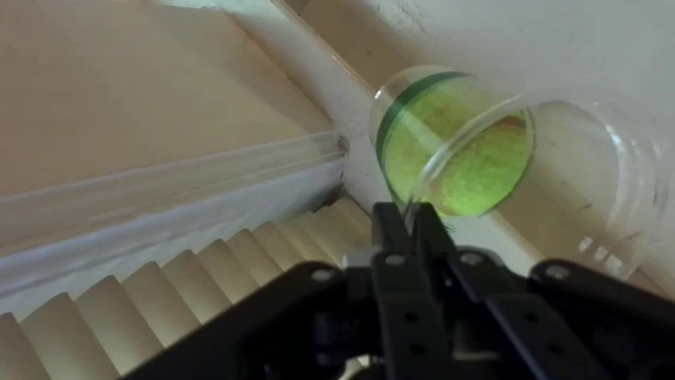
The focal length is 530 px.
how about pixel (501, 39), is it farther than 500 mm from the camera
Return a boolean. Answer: False
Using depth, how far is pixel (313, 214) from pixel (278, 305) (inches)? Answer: 8.6 in.
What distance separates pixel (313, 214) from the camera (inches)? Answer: 12.9 in.
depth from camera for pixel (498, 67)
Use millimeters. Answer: 357 mm.
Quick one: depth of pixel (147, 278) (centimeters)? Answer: 21.7 cm.
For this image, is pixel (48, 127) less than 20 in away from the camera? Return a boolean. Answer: True
